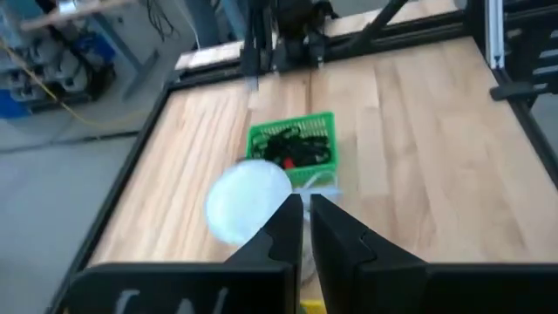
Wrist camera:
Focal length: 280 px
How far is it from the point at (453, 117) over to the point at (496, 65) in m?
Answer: Around 0.146 m
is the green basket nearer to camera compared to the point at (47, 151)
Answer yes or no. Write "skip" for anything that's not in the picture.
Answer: Yes
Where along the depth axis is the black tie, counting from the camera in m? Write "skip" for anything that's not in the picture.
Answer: skip
